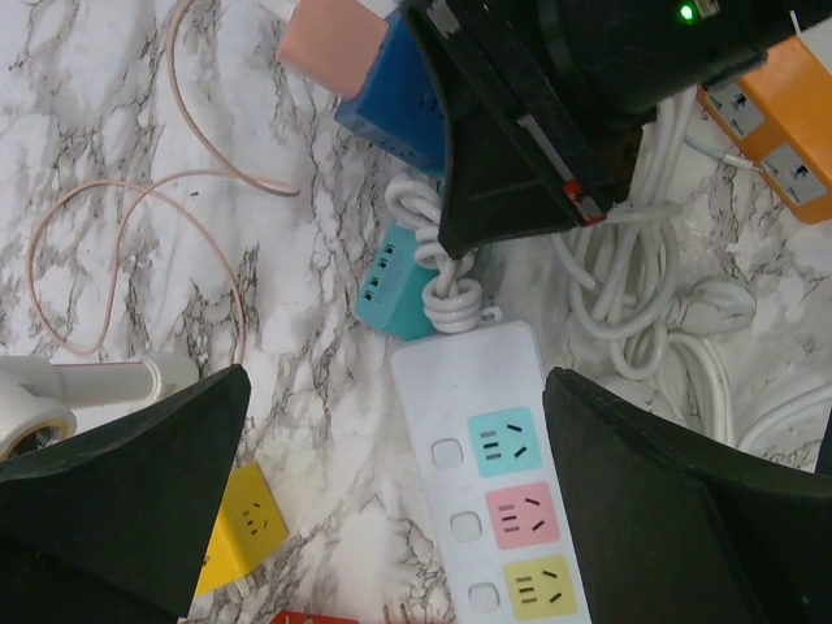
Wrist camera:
A caption banner slides in from one edge of the photo. From which edge, bottom or top, must it come to cover the blue cube socket seen at (397, 113) before the teal plug seen at (391, 306)?
top
With y measured downward from the top of the image, whose center has the higher y number, the teal plug seen at (391, 306) or the blue cube socket seen at (397, 113)?
the teal plug
